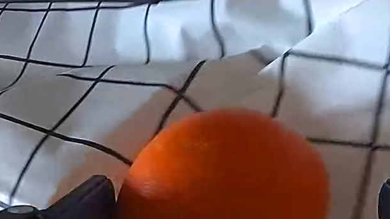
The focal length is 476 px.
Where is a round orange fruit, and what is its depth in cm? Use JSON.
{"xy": [222, 209], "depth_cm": 11.1}
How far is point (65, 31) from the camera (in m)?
0.29
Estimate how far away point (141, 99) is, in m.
0.20
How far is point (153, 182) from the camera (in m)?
0.12
